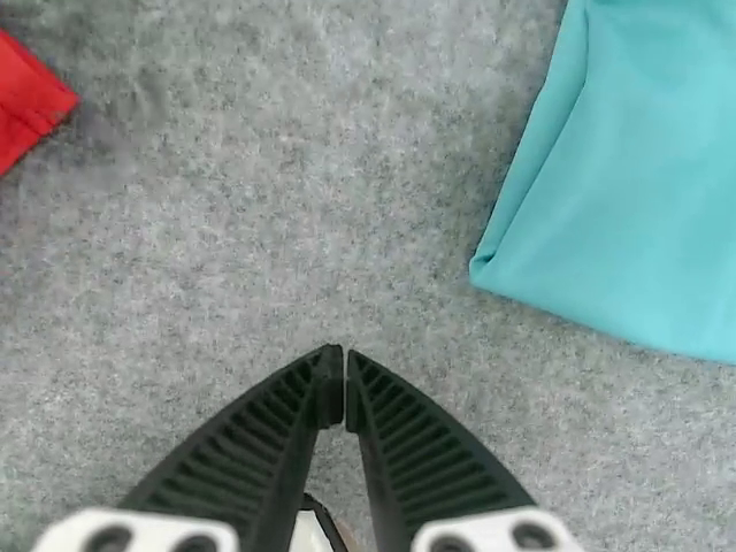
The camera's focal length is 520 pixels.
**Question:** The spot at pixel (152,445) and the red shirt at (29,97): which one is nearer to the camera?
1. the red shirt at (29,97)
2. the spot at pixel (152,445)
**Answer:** 1.

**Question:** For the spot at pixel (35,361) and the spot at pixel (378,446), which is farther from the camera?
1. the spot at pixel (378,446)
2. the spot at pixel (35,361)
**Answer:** 2.

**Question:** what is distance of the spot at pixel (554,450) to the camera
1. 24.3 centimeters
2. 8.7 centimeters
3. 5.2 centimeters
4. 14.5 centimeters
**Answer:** 1.

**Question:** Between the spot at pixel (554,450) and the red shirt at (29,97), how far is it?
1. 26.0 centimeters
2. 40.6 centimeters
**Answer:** 1.

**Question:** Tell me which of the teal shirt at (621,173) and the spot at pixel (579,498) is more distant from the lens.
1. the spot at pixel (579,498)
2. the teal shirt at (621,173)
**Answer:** 1.

